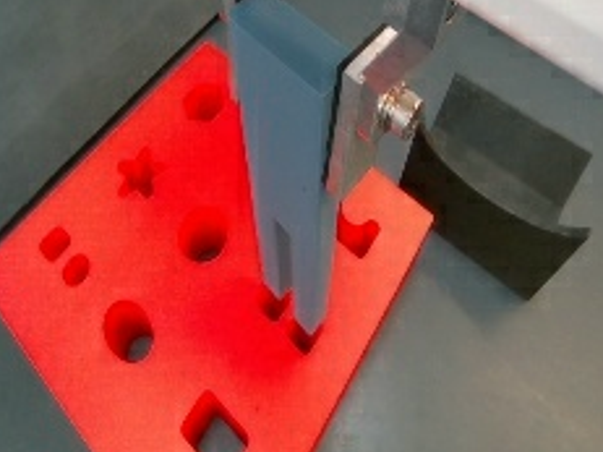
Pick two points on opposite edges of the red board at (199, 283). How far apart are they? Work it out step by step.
Real size ≈ 22.5 cm
Edges: (80, 164), (330, 414)
Size in the image = √((330 − 80)² + (414 − 164)²) = 354 px
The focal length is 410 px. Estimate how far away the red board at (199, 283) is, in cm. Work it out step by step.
Depth = focal length × real size ÷ size in the image = 410 × 22.5 ÷ 354 = 26.1 cm
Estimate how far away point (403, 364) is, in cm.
29.5
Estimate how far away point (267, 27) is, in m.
0.120
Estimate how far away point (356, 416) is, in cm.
28.0
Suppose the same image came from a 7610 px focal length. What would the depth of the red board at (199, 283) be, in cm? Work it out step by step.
Depth = focal length × real size ÷ size in the image = 7610 × 22.5 ÷ 354 = 483.7 cm
